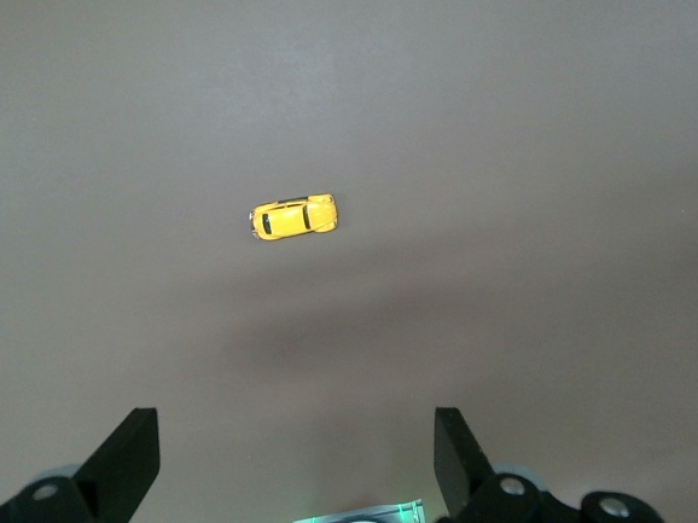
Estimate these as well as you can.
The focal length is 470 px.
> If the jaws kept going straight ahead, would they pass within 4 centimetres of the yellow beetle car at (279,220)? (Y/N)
N
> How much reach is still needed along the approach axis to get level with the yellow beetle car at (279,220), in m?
0.419 metres
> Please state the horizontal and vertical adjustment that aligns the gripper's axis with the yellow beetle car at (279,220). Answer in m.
0.049 metres to the left, 0.048 metres up
